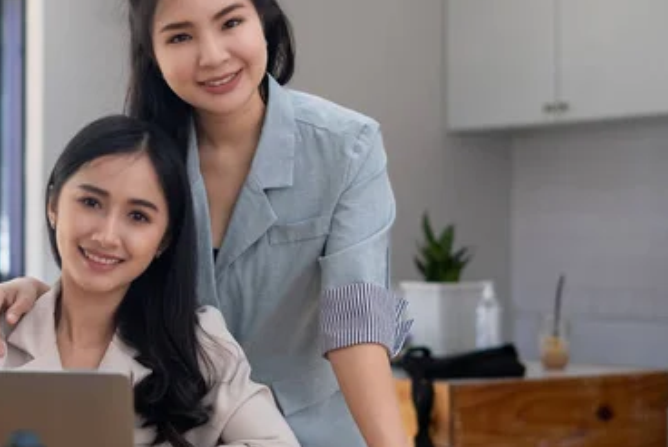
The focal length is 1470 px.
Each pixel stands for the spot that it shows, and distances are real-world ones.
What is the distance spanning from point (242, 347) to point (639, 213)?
270cm

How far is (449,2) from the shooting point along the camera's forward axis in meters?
4.95

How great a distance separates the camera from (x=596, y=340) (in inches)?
186

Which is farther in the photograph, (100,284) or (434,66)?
(434,66)

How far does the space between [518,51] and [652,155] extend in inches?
20.6

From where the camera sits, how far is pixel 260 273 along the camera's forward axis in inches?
83.4

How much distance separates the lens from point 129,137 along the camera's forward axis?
1918 mm

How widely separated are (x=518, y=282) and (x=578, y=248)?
0.31 metres

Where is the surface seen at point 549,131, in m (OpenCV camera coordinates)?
(0.71, -0.30, 4.89)

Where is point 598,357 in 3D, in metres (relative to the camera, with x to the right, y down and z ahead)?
(0.84, 0.42, 4.73)

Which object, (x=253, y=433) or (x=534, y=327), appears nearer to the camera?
(x=253, y=433)

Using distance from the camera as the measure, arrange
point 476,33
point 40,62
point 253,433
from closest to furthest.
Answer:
point 253,433, point 40,62, point 476,33

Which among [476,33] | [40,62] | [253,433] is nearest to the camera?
[253,433]

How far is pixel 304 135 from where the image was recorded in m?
2.12

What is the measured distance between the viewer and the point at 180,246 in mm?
1943

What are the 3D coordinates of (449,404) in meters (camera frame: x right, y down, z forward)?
(0.29, 0.45, 3.72)

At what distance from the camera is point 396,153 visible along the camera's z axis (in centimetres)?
482

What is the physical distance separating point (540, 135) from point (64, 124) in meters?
1.67

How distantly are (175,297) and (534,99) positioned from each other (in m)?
2.84

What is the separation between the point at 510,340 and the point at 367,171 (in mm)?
2996

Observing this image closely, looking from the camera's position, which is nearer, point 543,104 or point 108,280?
point 108,280

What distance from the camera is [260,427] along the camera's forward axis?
6.06 feet

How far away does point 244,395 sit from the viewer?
189 centimetres
